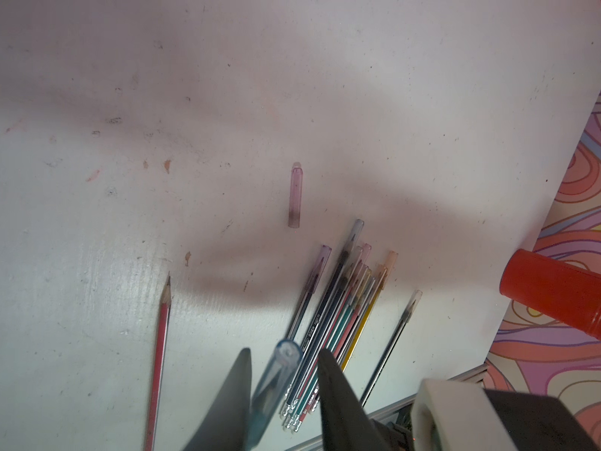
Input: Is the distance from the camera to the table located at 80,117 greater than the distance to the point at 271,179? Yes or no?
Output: No
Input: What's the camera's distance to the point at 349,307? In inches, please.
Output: Estimated at 12.0 inches.
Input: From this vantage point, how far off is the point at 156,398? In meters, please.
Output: Approximately 0.198 meters.
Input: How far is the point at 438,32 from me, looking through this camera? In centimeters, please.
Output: 25.8 centimeters.
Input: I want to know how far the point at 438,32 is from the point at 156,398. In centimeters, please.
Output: Approximately 40.6 centimeters.
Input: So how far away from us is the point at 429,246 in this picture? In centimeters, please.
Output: Close to 36.4 centimeters.
